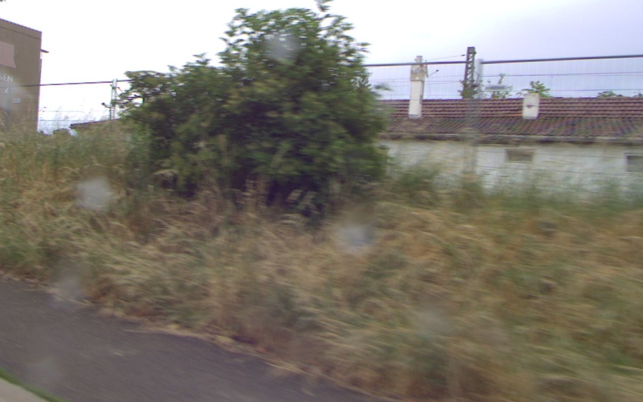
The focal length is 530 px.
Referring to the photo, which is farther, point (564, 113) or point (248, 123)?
point (564, 113)

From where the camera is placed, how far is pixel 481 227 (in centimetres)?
573

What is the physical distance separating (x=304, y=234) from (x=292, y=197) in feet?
3.14

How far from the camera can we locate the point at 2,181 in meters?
7.85

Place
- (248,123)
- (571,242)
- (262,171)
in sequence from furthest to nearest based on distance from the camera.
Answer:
(248,123)
(262,171)
(571,242)

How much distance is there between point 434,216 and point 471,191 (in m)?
0.67

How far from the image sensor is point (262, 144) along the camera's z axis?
6318 mm

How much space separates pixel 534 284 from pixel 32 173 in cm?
737

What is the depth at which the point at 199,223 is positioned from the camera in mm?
6221

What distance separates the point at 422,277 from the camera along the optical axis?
5.19 m

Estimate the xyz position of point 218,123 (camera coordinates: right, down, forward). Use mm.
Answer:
(-1389, -1004, 7019)

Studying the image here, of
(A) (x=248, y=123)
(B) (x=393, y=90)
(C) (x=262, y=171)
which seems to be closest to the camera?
(C) (x=262, y=171)

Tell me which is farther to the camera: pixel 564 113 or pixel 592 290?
pixel 564 113

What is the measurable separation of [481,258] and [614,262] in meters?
1.08

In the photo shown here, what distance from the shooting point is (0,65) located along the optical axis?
36795 millimetres

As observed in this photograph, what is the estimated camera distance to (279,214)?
6.44 m

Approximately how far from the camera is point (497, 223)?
562 cm

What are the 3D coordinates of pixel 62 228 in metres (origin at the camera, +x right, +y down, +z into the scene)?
(-3.31, 0.34, 6.47)

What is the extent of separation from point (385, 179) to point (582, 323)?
2875mm

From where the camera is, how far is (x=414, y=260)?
5.45m

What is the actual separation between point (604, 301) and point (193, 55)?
189 inches

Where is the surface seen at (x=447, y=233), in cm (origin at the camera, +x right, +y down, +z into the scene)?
(127, 32, 566)
